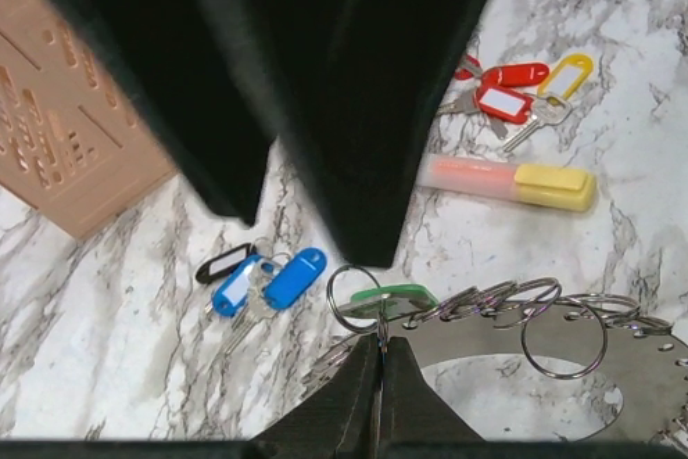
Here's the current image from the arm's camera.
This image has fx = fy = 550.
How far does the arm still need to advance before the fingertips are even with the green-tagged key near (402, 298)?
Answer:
Approximately 1.4 cm
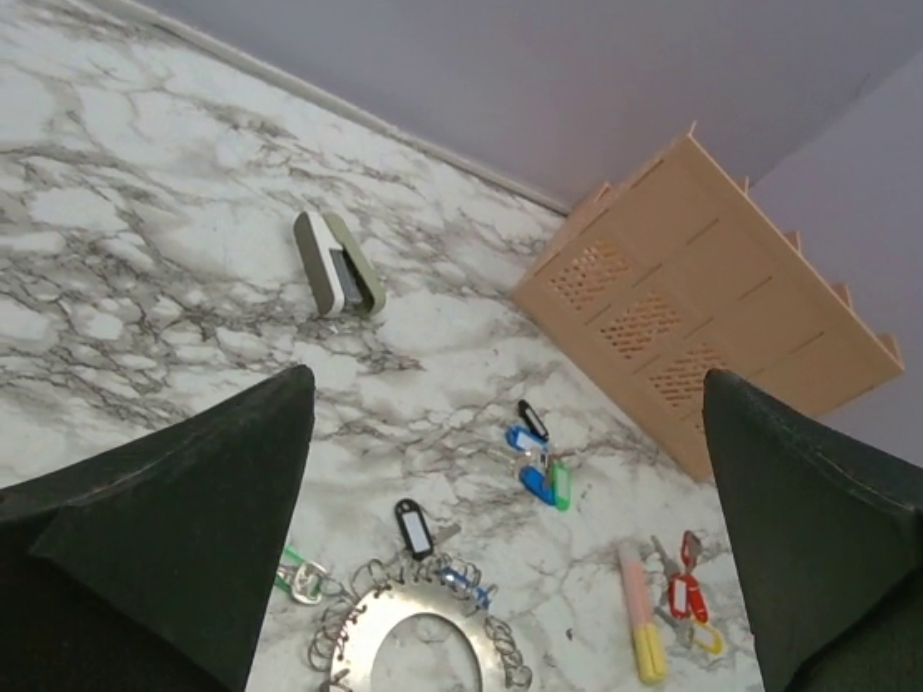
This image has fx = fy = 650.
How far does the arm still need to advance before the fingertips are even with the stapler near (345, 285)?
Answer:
Approximately 28.9 cm
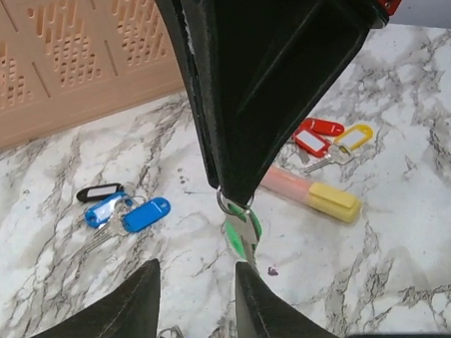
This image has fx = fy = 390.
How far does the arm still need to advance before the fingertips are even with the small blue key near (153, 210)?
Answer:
Approximately 16.3 cm
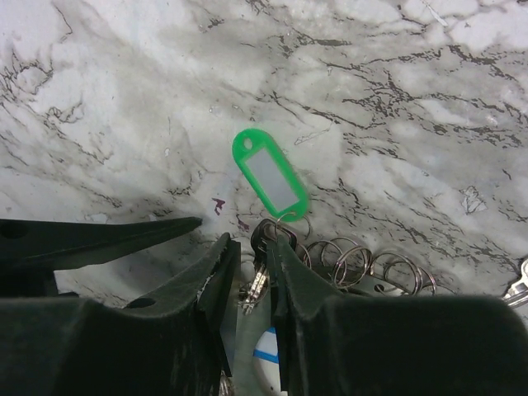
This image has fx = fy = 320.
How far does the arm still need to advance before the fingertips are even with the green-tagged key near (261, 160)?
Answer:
Approximately 3.2 cm
